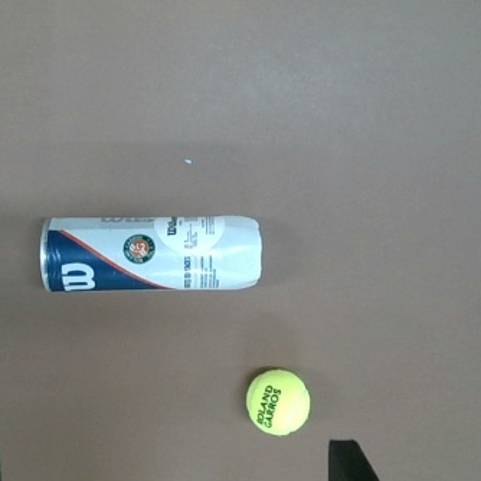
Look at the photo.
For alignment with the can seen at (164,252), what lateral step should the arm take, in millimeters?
left: 21 mm
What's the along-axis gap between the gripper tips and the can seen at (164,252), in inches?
14.6 in
